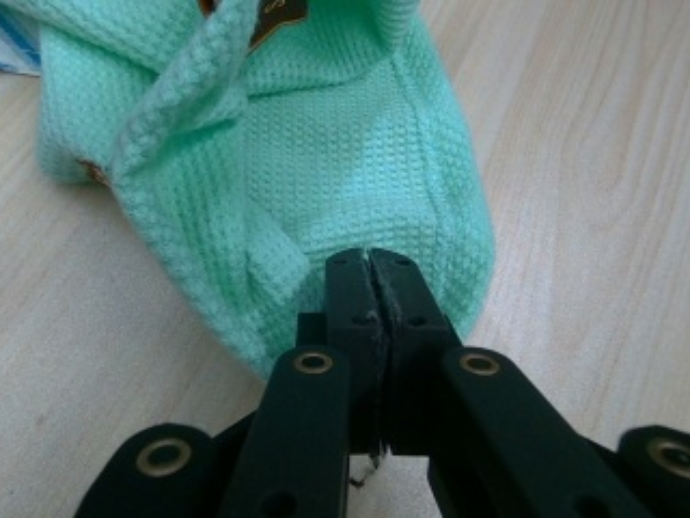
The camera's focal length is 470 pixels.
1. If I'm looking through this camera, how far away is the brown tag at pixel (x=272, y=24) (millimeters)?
Somewhere near 106 mm.
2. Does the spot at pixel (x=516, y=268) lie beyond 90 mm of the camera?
Yes.
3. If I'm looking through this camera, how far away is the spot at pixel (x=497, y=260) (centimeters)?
Roughly 12.8 cm.
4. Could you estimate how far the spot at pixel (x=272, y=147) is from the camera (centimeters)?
About 10.2 cm from the camera.
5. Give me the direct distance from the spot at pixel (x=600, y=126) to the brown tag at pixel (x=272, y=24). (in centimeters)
Roughly 10.7 cm in a straight line.
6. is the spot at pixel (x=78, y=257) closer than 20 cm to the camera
Yes.
